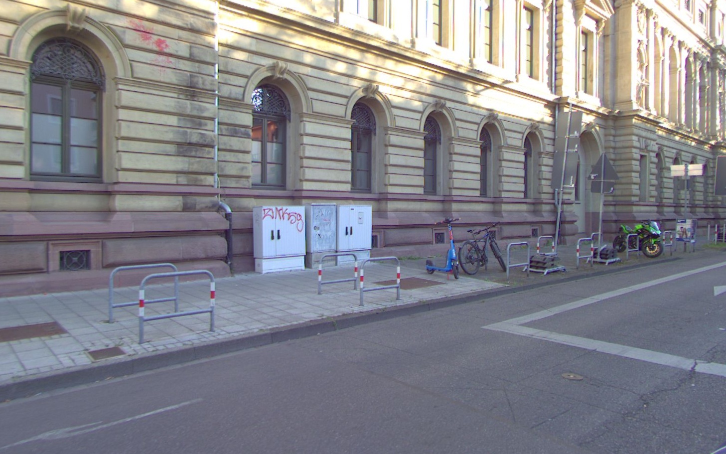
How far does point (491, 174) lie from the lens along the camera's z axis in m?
18.3

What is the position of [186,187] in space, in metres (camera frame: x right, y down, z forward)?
(-3.39, -0.73, 9.26)

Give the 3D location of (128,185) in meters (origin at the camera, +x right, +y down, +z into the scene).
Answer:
(-4.18, -0.71, 8.51)

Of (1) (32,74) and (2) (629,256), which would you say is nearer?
(1) (32,74)

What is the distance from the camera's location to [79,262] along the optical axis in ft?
26.8

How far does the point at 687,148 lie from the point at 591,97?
11.5 meters

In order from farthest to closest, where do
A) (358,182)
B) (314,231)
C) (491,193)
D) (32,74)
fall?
(491,193) > (358,182) > (314,231) > (32,74)

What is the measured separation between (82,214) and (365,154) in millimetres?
8021

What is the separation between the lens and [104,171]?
28.7 feet

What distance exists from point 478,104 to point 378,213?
5.71 m

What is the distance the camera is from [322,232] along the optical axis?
1144cm

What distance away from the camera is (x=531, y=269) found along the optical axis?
1127 centimetres

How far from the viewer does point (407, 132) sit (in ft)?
47.3

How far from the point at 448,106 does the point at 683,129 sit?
19976 millimetres

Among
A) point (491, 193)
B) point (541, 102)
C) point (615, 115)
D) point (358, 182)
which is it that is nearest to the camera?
point (358, 182)

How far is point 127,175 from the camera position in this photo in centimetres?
860

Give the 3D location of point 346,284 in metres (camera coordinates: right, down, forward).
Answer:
(-0.33, 1.03, 9.18)

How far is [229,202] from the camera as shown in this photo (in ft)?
34.0

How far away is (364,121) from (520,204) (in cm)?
785

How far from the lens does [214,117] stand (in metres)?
9.80

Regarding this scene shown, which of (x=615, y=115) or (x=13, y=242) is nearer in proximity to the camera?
(x=13, y=242)

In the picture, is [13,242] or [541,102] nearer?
[13,242]

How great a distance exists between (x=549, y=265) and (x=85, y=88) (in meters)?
10.7
